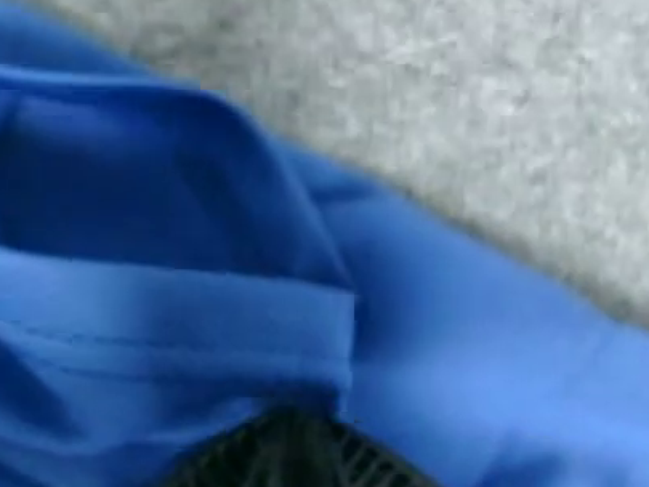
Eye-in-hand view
Query: If you measured from the camera, would pixel 252,88 or pixel 326,364 be closer? Reply in plain English.
Result: Pixel 326,364, by the look of it.
Query: Seen from the camera, which is farther off, pixel 568,266 or pixel 620,438? Reply in plain English.
Result: Pixel 568,266 is further away.
Query: Estimate the distance from the camera to pixel 268,332. Give it in metres. Reply in plain English.
Result: Depth: 0.129 m.
Query: If I'm looking through this camera, how far away is pixel 287,439, in metres? Reply in plain English.
Result: Approximately 0.116 m.
Query: Is it more than 0.2 m from the camera to pixel 80,439?
Result: No
